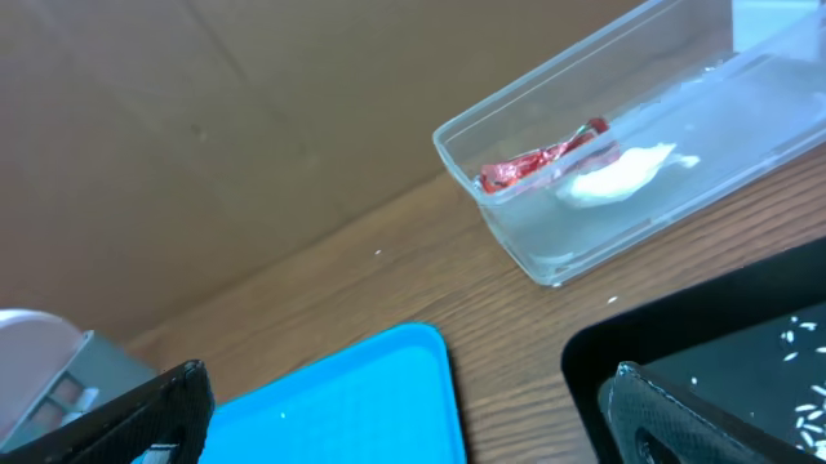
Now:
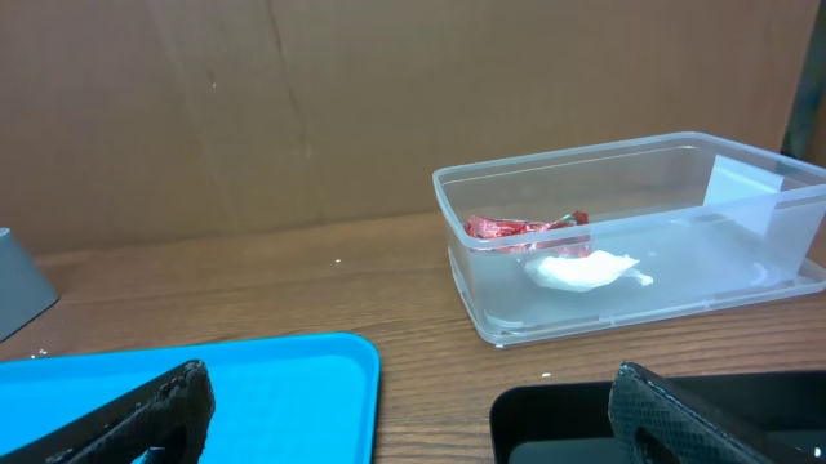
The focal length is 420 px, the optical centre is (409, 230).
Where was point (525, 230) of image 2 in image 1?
[544, 158]
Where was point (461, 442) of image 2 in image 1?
[545, 396]
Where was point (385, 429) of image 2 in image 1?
[469, 406]
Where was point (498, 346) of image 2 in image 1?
[556, 285]
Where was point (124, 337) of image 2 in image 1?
[218, 390]
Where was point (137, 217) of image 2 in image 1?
[190, 277]
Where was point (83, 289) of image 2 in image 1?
[172, 358]
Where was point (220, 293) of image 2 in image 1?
[284, 321]
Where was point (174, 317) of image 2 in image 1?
[253, 358]
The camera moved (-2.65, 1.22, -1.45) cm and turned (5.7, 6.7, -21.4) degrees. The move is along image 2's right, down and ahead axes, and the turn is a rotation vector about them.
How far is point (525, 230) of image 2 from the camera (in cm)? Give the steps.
In image 1: (544, 158)
Lens distortion: small
With the camera's turn undone = (544, 158) rotated by (-5.7, -6.7, 21.4) degrees = (500, 244)
Disparity in x = 500 - 525 = -25 px
Pixels from centre = 500 - 409 = 91 px
Depth = (focal length · move right - pixels from centre · move ahead) / disparity = (420 · (-2.65) - 91 · (-1.45)) / (-25) = (-1113 - (-131.95)) / (-25) = -981.05 / (-25) = 39.2 cm
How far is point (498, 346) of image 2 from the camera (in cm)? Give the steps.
In image 1: (556, 285)
Lens distortion: small
With the camera's turn undone = (556, 285) rotated by (-5.7, -6.7, 21.4) degrees = (469, 366)
Disparity in x = 469 - 498 = -29 px
Pixels from centre = 469 - 409 = 60 px
Depth = (focal length · move right - pixels from centre · move ahead) / disparity = (420 · (-2.65) - 60 · (-1.45)) / (-29) = (-1113 - (-87)) / (-29) = -1026 / (-29) = 35.4 cm
